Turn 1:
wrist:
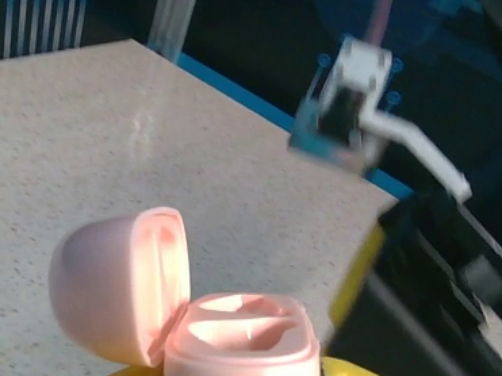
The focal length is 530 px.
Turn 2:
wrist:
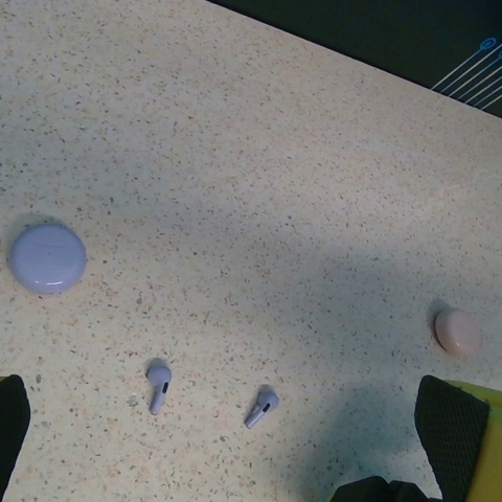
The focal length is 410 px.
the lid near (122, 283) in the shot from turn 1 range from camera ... 7.2cm
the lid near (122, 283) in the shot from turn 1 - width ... 2.3cm
